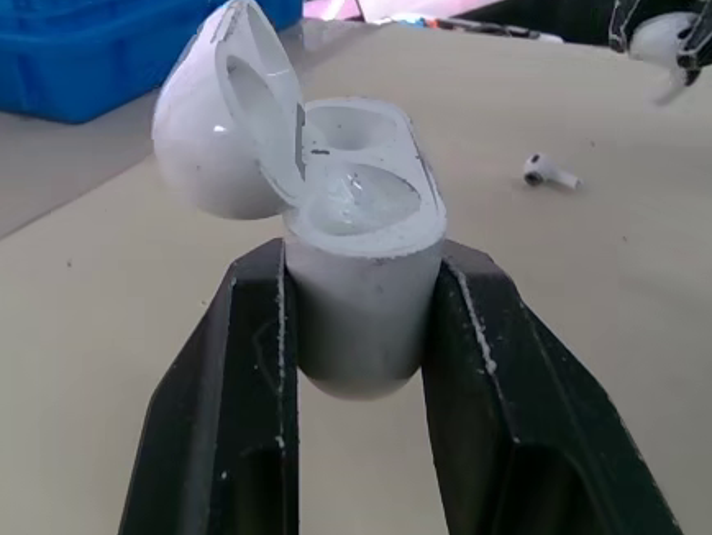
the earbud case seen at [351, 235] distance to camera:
2.9 inches
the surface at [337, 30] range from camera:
24.9 inches
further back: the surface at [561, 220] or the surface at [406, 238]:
the surface at [561, 220]
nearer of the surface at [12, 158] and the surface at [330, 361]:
the surface at [330, 361]
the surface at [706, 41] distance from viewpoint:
5.1 inches
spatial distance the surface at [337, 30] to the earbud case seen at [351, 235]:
23.8 inches
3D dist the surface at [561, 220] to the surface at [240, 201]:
10.2 inches
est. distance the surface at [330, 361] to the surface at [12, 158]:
13.5 inches
